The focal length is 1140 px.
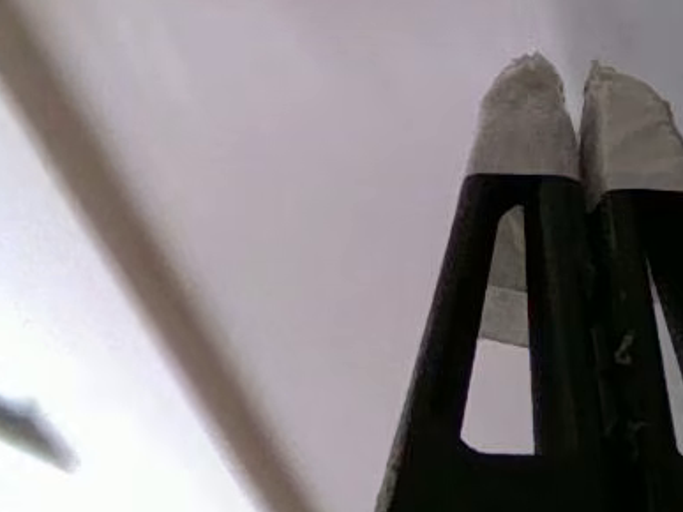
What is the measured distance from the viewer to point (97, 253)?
0.929 m

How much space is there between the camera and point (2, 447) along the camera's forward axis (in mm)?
1691

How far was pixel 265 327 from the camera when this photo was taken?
2.969 feet

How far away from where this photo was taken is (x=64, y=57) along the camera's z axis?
81.5cm

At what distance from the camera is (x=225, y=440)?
3.431 ft

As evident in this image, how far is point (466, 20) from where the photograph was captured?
52.8cm
